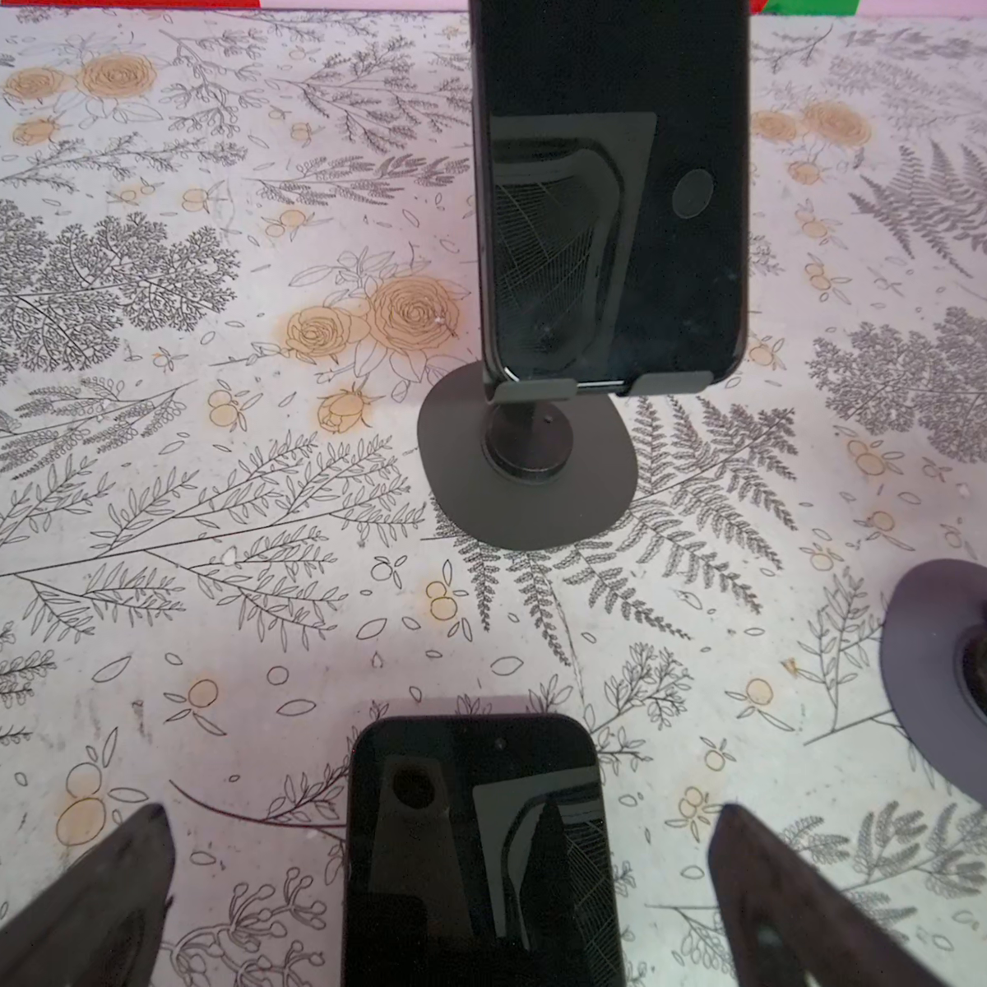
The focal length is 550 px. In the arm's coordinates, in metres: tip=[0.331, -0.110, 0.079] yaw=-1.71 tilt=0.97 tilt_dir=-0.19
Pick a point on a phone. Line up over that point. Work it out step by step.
Phone: pixel (481, 892)
Spot straight below the gripper: (435, 826)
Offset right in the image ≈ 0.012 m
Offset up in the image ≈ -0.014 m
Image right, in the arm's axes = (cos(yaw), sin(yaw)) = (cos(-1.71), sin(-1.71)) = (-0.139, -0.990)
Image up, in the arm's axes = (-sin(yaw), cos(yaw)) = (0.990, -0.139)
Move = offset right · image right + offset up · image up = 0.012 · (-0.139, -0.990) + (-0.014) · (0.990, -0.139) = (-0.016, -0.010) m
New position = tip + move = (0.331, -0.110) + (-0.016, -0.010) = (0.315, -0.120) m
Distance to move = √((-0.016)² + (-0.010)²) = 0.019 m
Lined up already (within 0.02 m)? 0.019 < 0.02, so yes
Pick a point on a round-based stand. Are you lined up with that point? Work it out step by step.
Round-based stand: pixel (558, 488)
Spot straight below the gripper: (435, 826)
Offset right in the image ≈ 0.044 m
Offset up in the image ≈ 0.101 m
Image right, in the arm's axes = (cos(yaw), sin(yaw)) = (cos(-1.71), sin(-1.71)) = (-0.139, -0.990)
Image up, in the arm's axes = (-sin(yaw), cos(yaw)) = (0.990, -0.139)
Move = offset right · image right + offset up · image up = 0.044 · (-0.139, -0.990) + 0.101 · (0.990, -0.139) = (0.094, -0.058) m
New position = tip + move = (0.331, -0.110) + (0.094, -0.058) = (0.425, -0.168) m
Distance to move = √(0.094² + (-0.058)²) = 0.110 m
Lined up (within 0.02 m)? 0.110 ≥ 0.02, so no
